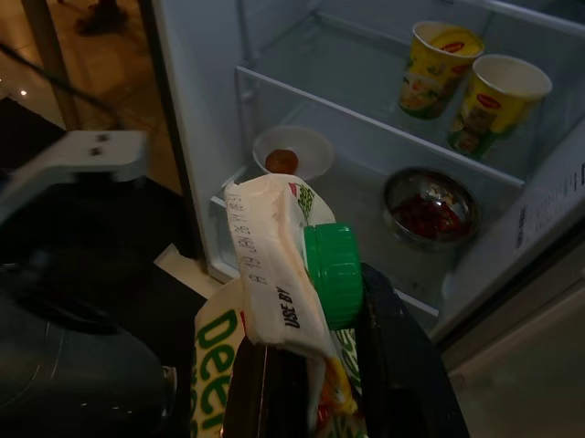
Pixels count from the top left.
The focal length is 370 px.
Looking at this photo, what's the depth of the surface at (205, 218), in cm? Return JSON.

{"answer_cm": 71.2}

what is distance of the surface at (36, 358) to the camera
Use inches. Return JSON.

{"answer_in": 10.6}

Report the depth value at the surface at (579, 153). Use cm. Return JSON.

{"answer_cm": 36.5}

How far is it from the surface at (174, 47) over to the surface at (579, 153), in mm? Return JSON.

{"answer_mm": 472}

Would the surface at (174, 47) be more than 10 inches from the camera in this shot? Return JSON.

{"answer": true}

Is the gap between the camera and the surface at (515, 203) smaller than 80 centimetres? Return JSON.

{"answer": true}

